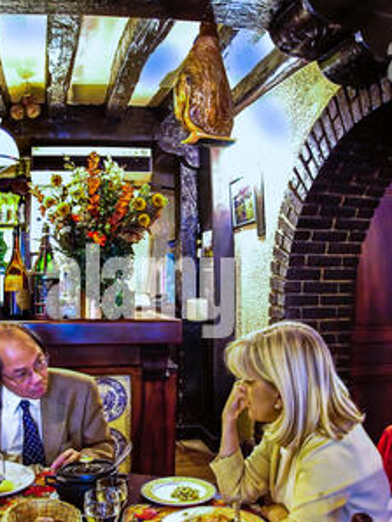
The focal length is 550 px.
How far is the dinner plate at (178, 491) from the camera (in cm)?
172.9
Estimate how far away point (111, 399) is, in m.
3.239
